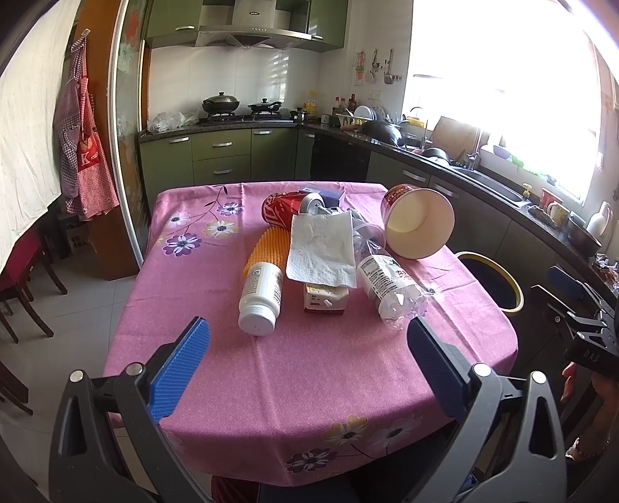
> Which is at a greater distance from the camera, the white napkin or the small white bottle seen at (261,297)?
the white napkin
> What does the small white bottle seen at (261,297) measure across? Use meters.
0.044 m
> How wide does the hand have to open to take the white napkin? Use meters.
0.088 m
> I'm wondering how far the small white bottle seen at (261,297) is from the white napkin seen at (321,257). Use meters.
0.111 m
